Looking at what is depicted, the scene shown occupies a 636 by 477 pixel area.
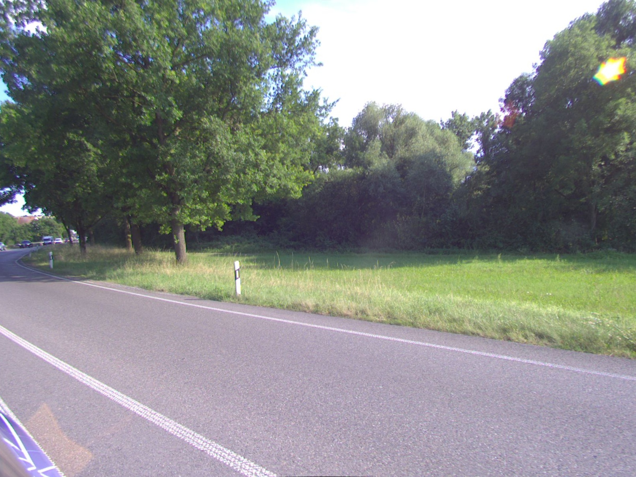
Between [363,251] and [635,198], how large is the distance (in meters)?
20.5

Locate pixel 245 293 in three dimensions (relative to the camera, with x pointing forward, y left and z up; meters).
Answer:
(11.00, 1.98, -1.47)

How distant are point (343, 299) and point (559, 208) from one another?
2682 cm

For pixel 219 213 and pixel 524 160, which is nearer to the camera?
pixel 219 213

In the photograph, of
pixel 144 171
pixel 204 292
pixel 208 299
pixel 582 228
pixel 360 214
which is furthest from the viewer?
pixel 360 214

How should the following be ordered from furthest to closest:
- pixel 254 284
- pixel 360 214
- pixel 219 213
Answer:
1. pixel 360 214
2. pixel 219 213
3. pixel 254 284

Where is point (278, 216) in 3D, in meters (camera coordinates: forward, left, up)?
(51.70, 5.04, 2.84)

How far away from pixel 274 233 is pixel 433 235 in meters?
24.2

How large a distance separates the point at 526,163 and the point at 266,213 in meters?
34.6

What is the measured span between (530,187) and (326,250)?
18.8m

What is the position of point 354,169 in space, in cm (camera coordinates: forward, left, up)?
(4574, -428, 769)

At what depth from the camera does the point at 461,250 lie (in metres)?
30.3

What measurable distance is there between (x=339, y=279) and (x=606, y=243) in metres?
19.6

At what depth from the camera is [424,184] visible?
32.0 meters

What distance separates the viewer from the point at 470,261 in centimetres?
2410

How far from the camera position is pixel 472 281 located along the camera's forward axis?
16653 millimetres

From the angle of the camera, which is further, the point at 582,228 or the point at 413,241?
the point at 413,241

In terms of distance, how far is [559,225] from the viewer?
1122 inches

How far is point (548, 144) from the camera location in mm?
28757

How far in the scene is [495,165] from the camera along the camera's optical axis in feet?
102

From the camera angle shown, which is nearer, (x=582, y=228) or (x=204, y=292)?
(x=204, y=292)

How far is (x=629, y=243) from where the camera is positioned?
84.7 ft

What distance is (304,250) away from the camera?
37.7 m
